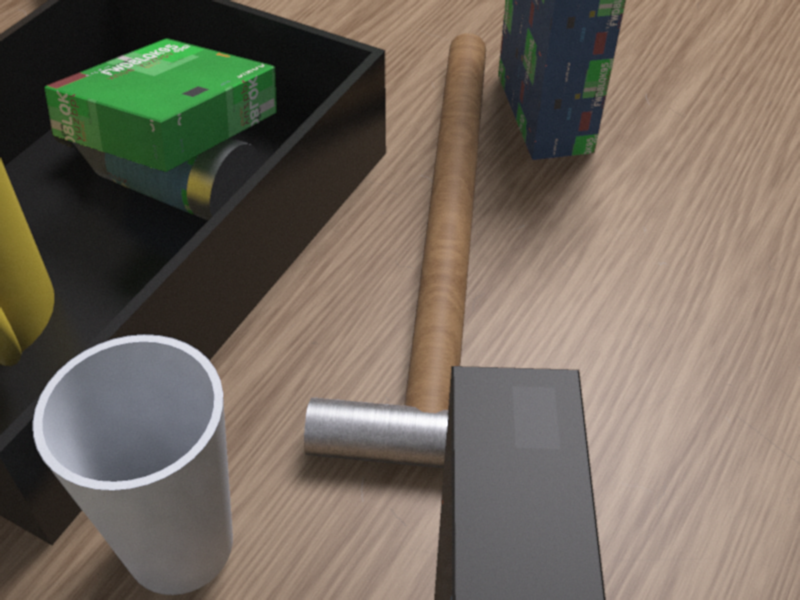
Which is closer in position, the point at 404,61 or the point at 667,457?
the point at 667,457

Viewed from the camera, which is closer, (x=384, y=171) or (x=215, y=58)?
(x=215, y=58)

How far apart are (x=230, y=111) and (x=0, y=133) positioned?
159 mm

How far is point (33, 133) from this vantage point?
22.97 inches

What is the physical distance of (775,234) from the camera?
1.775 ft

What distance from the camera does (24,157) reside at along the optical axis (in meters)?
0.578

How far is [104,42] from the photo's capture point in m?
0.610

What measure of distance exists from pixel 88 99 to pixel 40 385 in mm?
144

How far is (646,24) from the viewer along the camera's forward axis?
0.681m

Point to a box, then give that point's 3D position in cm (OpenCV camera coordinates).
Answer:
[162,103], at (-11.8, -9.8, 47.0)

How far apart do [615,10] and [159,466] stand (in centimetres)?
33.3

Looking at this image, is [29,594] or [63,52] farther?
[63,52]

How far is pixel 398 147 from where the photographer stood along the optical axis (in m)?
0.590

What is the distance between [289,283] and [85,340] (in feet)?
0.359

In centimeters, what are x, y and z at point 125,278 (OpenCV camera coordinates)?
(-14.9, -1.2, 51.3)

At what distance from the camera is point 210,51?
0.535m

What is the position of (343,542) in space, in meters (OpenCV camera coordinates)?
(-0.025, 0.106, 0.414)

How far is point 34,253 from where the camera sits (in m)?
0.474
